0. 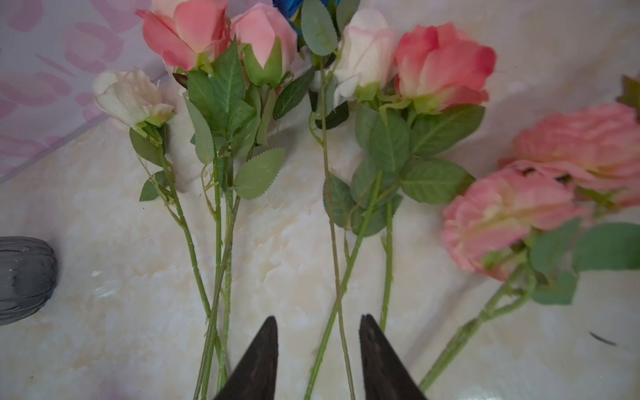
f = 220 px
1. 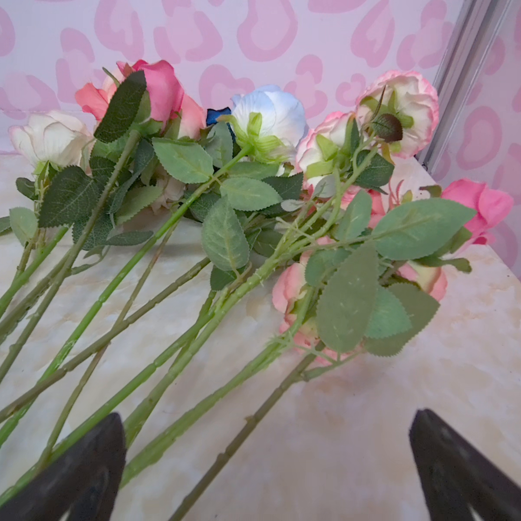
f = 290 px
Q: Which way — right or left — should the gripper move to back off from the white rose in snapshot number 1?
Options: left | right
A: right
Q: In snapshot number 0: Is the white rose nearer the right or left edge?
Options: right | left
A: left
